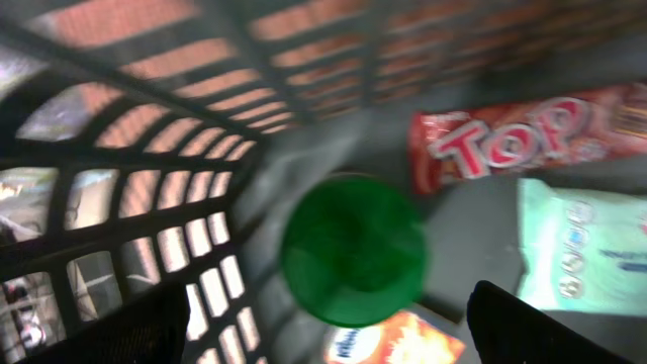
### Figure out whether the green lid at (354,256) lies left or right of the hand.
right

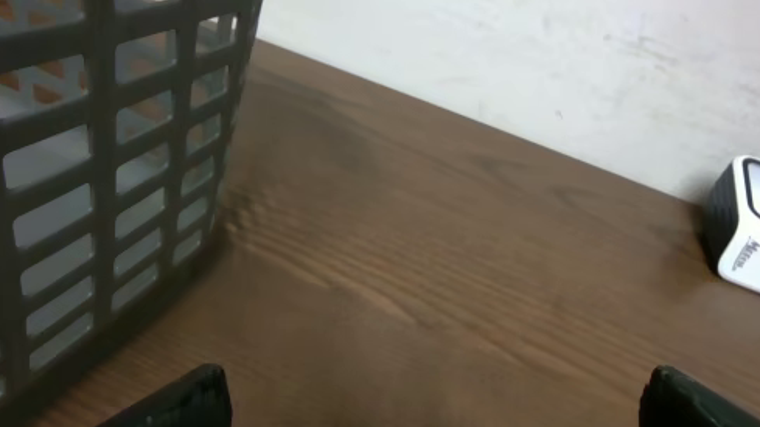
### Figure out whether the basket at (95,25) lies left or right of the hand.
left

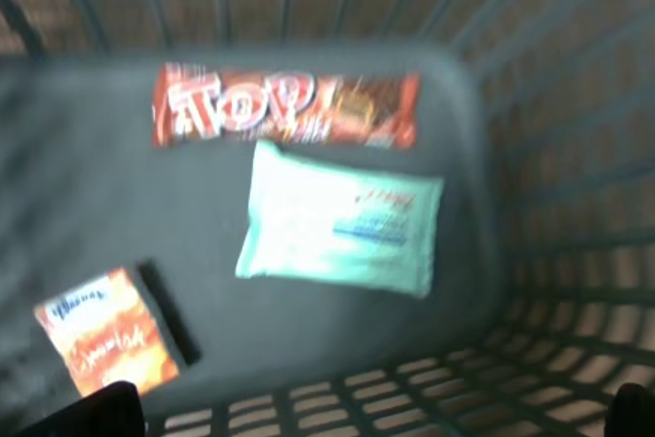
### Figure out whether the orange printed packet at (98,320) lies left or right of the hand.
left

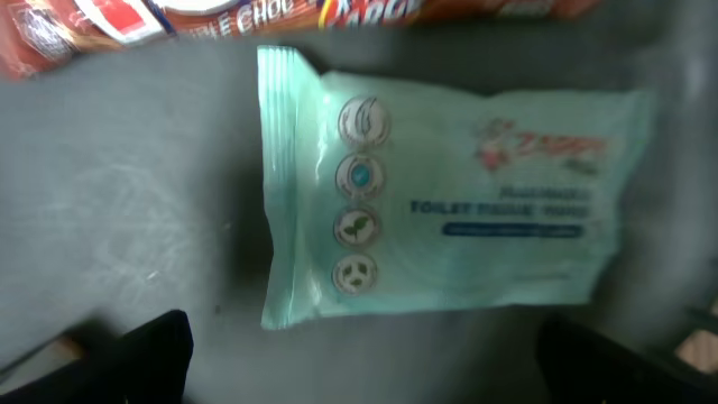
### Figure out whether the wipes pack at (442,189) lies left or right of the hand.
right

